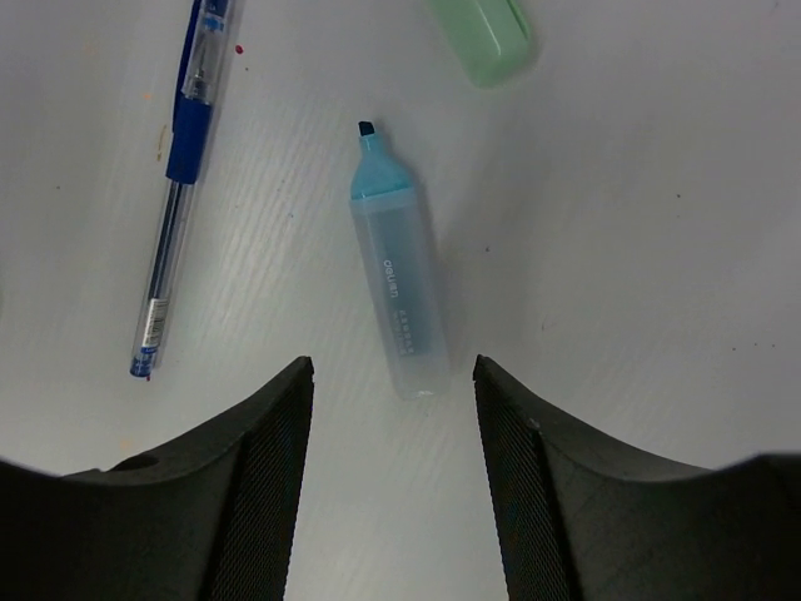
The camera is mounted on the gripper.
> Answer false or true: the stubby mint green tube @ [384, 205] is to the right of the blue grip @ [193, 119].
True
> In the horizontal range covered by the stubby mint green tube and the blue grip, is the stubby mint green tube at the left or right end?
Right
